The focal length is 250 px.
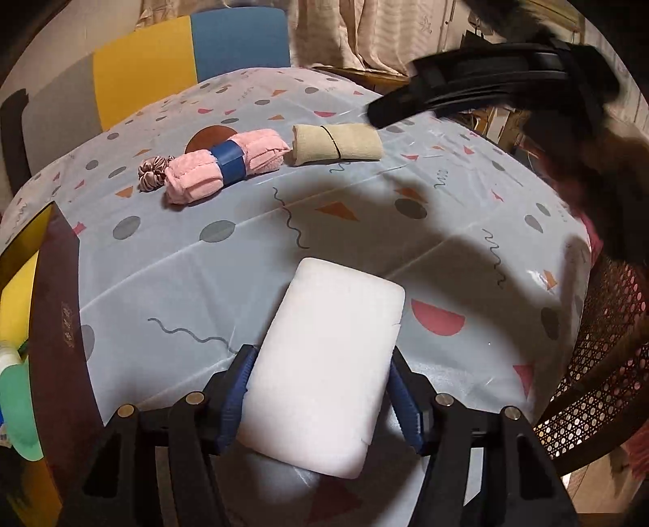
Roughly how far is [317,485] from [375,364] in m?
0.064

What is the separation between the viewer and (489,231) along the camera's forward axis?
20.0 cm

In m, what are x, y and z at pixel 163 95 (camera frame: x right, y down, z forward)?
(-0.535, -0.645, 0.547)

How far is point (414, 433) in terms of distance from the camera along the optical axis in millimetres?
66

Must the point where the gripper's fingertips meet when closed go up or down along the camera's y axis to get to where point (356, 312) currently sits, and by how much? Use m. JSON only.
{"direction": "up", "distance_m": 0.021}

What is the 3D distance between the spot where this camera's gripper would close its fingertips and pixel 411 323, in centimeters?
5.6

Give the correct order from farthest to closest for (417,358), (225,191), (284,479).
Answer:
(225,191) → (417,358) → (284,479)

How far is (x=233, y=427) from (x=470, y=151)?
0.499 m

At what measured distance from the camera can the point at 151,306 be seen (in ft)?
0.430

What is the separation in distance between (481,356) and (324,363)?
0.336 feet

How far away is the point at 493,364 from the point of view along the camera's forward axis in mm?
123

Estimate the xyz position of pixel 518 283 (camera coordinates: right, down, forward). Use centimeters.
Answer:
(17.2, 0.0, 16.4)

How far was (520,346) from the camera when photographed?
0.130m

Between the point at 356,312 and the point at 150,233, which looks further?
the point at 150,233

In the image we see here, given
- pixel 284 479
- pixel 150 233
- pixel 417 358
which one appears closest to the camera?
pixel 284 479

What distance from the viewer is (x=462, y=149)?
0.337 meters

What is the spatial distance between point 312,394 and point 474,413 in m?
0.063

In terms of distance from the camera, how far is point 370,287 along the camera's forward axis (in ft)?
0.400

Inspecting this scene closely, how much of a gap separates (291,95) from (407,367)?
19.99 inches

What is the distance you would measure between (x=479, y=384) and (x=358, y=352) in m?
0.084

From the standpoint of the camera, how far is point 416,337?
13.3cm

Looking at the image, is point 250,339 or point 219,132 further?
point 219,132

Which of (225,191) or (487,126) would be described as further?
(487,126)

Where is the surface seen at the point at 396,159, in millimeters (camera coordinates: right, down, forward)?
(96, -152, 271)

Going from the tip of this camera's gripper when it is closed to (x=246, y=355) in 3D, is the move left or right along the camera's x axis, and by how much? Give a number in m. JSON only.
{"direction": "left", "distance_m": 0.031}

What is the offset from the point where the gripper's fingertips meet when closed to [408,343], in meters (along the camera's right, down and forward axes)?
(0.050, -0.001, 0.000)

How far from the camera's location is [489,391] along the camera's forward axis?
4.44 inches
